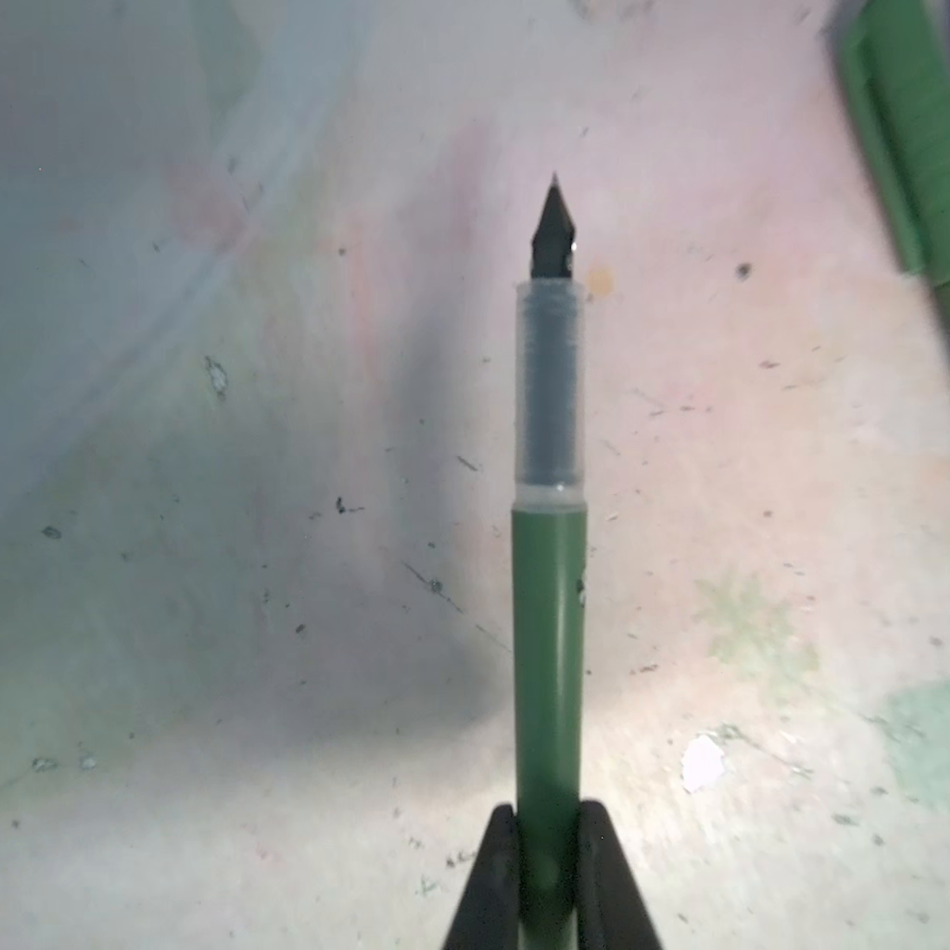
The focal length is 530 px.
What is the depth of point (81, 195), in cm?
10.6
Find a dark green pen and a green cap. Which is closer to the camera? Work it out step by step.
Dark green pen: pixel (541, 750), depth ≈ 8.2 cm
Green cap: pixel (894, 77), depth ≈ 10.7 cm
Depths: 8.2 < 10.7
Closer: dark green pen
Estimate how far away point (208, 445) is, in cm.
11.1
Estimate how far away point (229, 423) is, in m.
0.111
